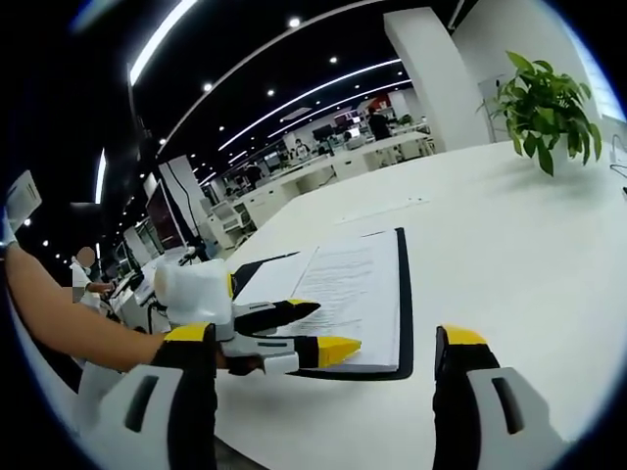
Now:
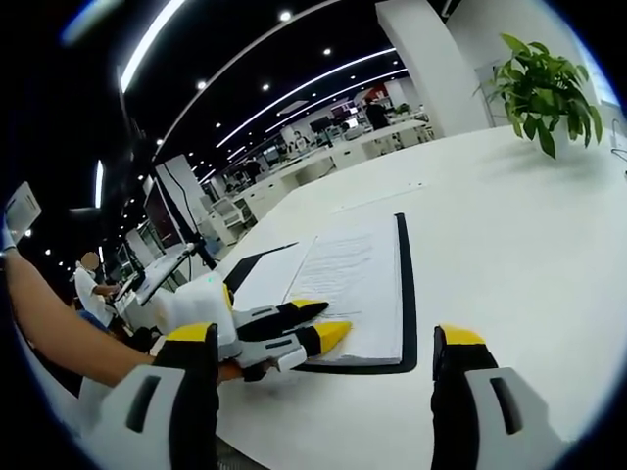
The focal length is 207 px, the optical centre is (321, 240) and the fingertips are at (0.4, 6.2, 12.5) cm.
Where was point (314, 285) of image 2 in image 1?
[315, 294]
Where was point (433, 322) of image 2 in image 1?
[434, 324]
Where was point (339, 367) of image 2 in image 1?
[337, 374]
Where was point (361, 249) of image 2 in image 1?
[362, 261]
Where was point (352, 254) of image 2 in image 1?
[352, 265]
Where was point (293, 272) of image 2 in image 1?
[294, 281]
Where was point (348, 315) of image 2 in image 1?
[348, 325]
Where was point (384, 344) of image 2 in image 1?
[382, 353]
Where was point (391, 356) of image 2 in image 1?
[389, 364]
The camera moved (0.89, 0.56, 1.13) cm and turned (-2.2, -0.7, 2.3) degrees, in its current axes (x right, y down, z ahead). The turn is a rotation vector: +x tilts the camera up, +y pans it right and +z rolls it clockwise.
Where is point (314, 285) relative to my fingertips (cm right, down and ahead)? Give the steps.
Same point in image 1: (315, 294)
Lens distortion: small
With the camera's turn undone = (315, 294) rotated by (2.2, 0.7, -2.3) degrees = (320, 286)
Disparity in x = 320 - 314 = 6 px, too small to triangulate
Depth ≈ 32.0 cm
Right of the camera ≈ -1.0 cm
Down from the camera ≈ 7.1 cm
From the fingertips = (right, down, depth) - fingertips = (-1.0, 7.1, 32.0) - (0.4, 6.2, 12.5) = (-1.4, 0.9, 19.5) cm
Would closing now pinch that exact spot? no
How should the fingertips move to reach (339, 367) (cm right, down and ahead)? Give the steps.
Same point in image 1: (337, 374)
Lens distortion: too large to triangulate
Depth ≈ 19.1 cm
Right of the camera ≈ 1.9 cm
Down from the camera ≈ 13.6 cm
From the fingertips = (right, down, depth) - fingertips = (1.9, 13.6, 19.1) - (0.4, 6.2, 12.5) = (1.5, 7.4, 6.6) cm
Would closing now pinch that exact spot? no
